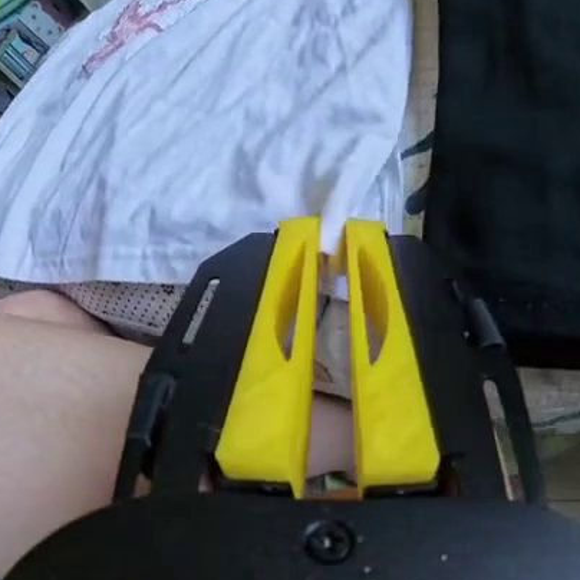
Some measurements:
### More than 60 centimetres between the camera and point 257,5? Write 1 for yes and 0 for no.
0

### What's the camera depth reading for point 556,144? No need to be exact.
19 centimetres or so.

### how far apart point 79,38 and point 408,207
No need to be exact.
Somewhere around 91 centimetres.

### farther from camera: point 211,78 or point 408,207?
My answer is point 211,78.

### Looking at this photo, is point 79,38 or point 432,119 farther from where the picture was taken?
Point 79,38 is further away.

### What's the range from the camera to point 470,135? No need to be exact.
Maybe 22 centimetres.

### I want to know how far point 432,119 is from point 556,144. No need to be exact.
9 centimetres or so.

